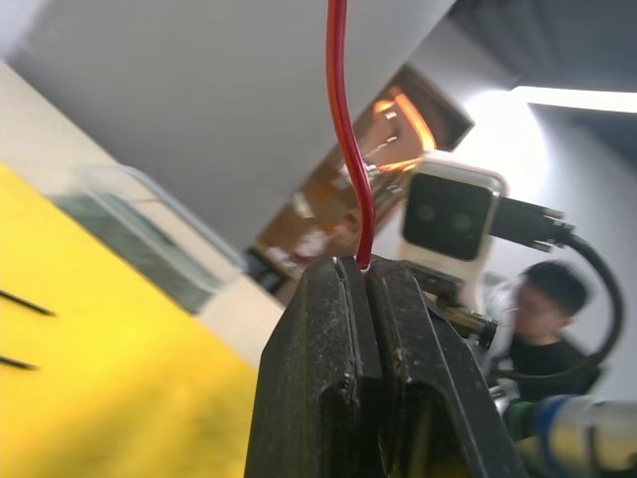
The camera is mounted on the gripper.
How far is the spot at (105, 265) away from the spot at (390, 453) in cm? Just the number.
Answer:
38.9
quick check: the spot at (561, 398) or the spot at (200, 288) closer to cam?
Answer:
spot at (561, 398)
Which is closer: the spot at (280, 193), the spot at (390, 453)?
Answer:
spot at (390, 453)
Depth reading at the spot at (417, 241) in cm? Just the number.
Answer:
20.8
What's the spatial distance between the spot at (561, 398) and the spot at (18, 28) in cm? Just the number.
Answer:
94.3
